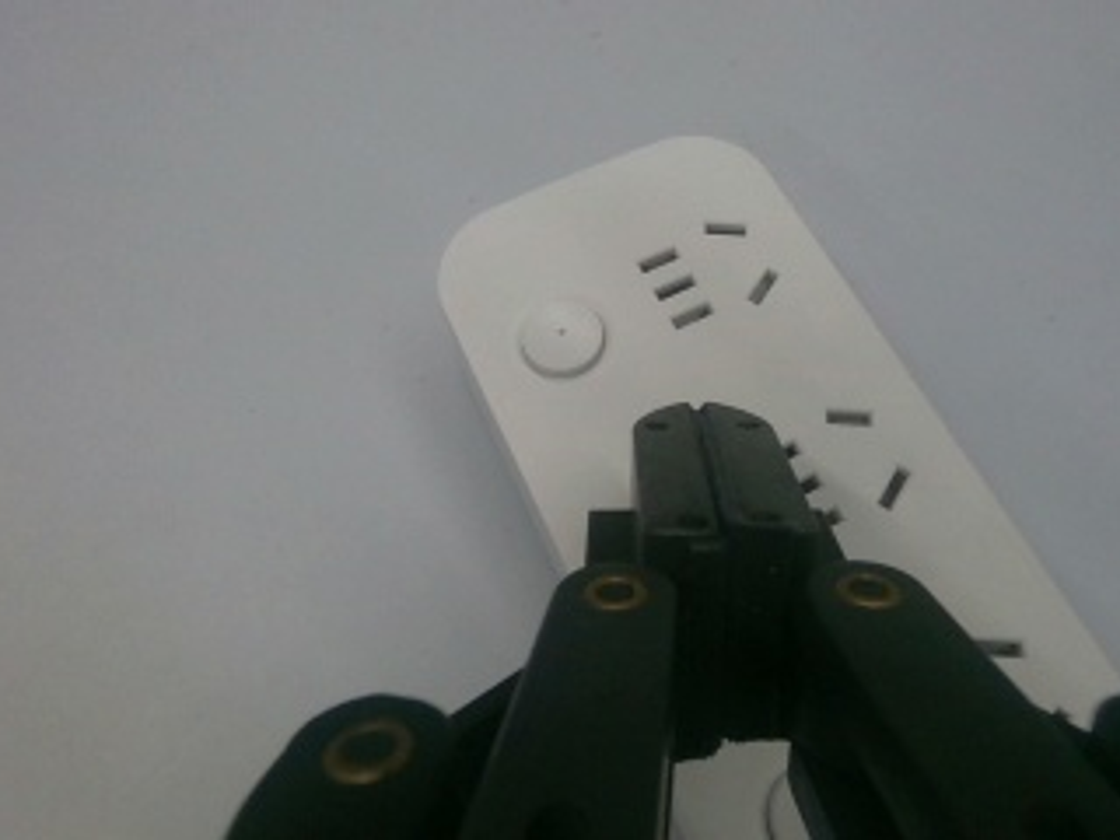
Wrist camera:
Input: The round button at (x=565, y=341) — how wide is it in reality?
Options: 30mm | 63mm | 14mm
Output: 14mm
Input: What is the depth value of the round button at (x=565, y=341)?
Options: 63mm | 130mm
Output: 130mm
